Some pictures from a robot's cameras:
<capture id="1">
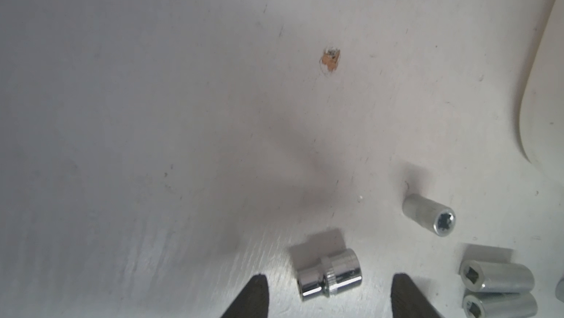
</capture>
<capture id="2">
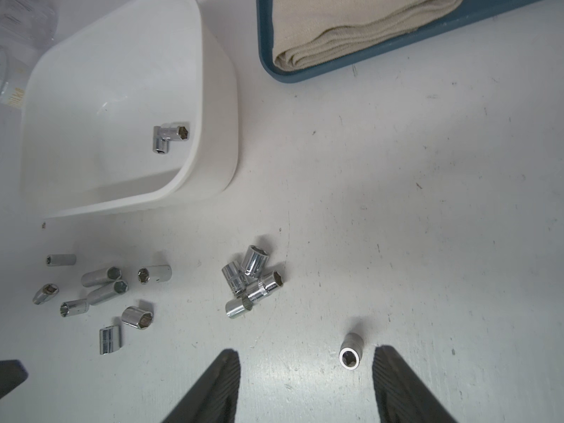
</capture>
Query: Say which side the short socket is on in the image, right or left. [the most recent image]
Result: left
